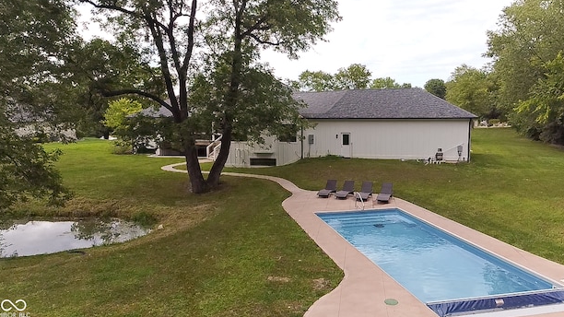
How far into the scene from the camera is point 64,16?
14.8 metres

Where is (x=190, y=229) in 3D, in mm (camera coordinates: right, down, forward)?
(-3349, 2610, 13479)

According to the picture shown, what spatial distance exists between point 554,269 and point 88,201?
19.1 meters

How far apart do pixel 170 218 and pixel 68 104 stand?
241 inches

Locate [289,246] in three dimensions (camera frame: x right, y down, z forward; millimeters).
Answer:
(230, 2574, 10782)

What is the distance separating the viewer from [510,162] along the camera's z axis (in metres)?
25.2

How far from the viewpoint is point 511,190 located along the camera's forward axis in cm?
1745

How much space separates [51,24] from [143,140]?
21.2 ft

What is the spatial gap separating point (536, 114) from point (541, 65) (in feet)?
20.2

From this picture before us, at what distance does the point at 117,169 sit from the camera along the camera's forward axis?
86.0 ft

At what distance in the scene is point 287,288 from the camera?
312 inches

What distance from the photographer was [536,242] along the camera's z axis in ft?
36.2

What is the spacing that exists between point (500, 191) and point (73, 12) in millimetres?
20944

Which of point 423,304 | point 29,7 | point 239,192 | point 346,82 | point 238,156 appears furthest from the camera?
point 346,82

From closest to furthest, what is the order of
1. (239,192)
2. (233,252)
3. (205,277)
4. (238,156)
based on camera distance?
(205,277) → (233,252) → (239,192) → (238,156)

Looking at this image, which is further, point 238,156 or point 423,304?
point 238,156

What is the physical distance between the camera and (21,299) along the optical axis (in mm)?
7804

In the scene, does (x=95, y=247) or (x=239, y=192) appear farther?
(x=239, y=192)

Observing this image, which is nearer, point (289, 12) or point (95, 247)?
point (95, 247)

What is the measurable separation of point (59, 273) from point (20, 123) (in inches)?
171

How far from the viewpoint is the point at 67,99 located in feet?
50.0

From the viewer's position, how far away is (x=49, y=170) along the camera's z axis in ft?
39.1

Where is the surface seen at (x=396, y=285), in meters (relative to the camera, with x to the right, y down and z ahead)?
(2.51, 2.77, 8.05)
